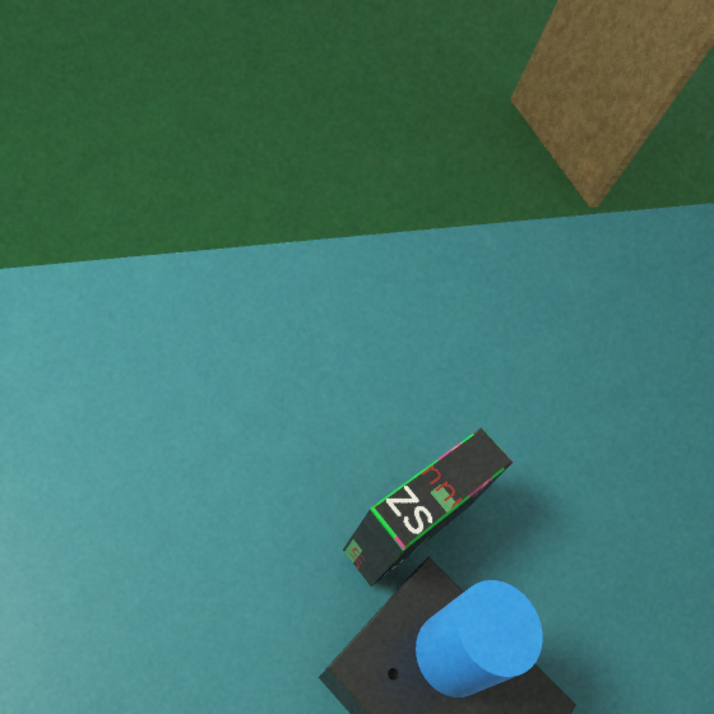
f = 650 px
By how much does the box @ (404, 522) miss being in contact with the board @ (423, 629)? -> 6 mm
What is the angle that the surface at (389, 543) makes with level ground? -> 89 deg
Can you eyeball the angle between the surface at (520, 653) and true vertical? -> 90 deg
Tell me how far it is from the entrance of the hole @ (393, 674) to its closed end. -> 5 mm
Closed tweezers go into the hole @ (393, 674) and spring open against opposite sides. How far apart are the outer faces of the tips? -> 4 mm
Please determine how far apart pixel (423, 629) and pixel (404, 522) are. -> 41 mm
